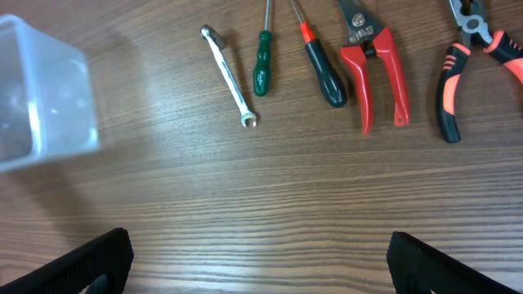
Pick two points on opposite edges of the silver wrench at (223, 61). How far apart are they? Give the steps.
Real size ≈ 13.0 cm
Endpoints: (206, 24), (254, 126)
Size in pixels = sqrt((254 - 206)^2 + (126 - 24)^2) = 113 px
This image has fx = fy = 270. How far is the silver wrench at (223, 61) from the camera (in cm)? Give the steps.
Distance = focal length * real size / size in pixels = 270 * 13.0 / 113 = 31.1 cm
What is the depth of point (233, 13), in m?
0.33
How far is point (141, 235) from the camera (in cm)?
40.1
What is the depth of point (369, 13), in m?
0.27
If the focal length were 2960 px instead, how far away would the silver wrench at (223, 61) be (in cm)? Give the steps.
Distance = focal length * real size / size in pixels = 2960 * 13.0 / 113 = 340.5 cm
